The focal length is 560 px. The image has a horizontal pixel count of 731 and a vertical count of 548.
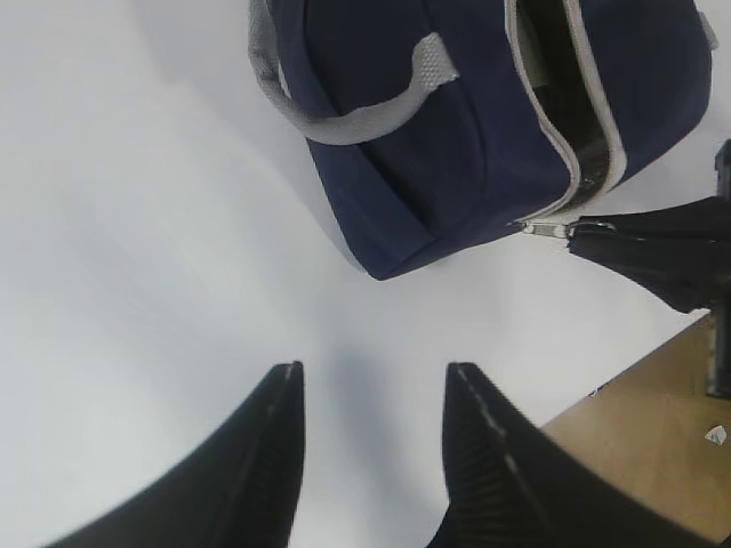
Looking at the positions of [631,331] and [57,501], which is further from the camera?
[631,331]

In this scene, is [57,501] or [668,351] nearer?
[57,501]

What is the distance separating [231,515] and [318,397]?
34.7 centimetres

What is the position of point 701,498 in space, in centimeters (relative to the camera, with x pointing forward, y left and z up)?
(47.4, -28.2, -20.4)

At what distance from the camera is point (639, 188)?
49.7 cm

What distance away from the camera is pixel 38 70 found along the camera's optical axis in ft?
1.300

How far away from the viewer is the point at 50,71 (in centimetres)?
39.8

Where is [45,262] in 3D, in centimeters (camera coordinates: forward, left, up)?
(37.9, 21.4, -0.4)

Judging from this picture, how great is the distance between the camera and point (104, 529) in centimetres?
6.3

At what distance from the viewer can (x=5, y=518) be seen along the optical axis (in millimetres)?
350

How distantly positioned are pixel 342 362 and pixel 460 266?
0.121 metres

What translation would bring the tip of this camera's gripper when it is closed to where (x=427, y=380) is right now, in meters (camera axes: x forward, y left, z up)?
(0.306, -0.045, -0.063)

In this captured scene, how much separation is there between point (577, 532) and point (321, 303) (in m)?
0.358

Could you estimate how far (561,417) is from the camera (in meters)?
0.452

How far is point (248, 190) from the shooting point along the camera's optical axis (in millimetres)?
417

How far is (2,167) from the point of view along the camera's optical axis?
38.2 centimetres

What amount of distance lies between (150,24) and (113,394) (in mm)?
266

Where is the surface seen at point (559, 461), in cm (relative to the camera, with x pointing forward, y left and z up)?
(8.1, -2.8, -2.9)

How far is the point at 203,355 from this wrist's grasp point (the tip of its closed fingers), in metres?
0.297

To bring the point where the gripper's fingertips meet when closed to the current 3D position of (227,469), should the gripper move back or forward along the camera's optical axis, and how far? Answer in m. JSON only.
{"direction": "back", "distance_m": 0.043}

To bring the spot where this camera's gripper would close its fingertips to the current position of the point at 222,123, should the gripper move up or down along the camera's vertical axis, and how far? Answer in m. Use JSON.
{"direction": "up", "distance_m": 0.130}

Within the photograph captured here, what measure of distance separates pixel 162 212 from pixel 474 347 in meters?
0.254

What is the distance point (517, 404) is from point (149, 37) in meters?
0.394

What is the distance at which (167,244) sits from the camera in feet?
1.308
